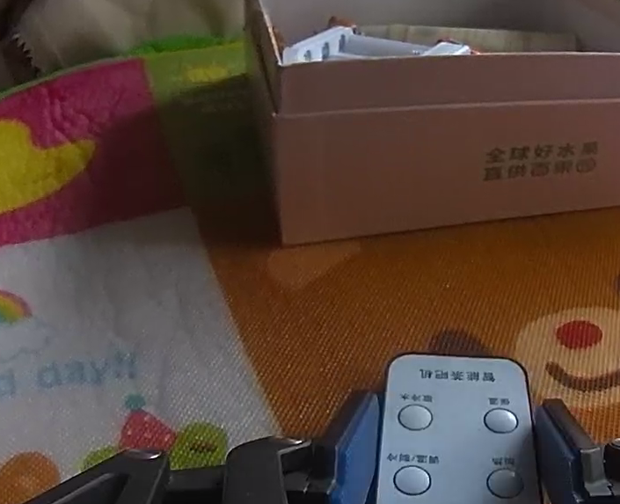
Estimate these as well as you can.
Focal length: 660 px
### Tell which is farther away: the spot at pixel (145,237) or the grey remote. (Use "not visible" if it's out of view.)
The spot at pixel (145,237).

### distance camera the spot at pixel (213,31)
47.3cm.

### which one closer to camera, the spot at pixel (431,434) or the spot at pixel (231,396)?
The spot at pixel (431,434).

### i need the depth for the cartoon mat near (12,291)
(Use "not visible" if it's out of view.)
22.3cm.

